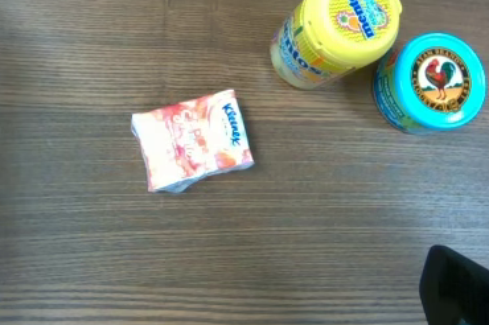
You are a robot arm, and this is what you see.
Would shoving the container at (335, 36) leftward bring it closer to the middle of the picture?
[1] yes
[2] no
[1]
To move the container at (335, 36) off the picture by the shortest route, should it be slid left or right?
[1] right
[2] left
[1]
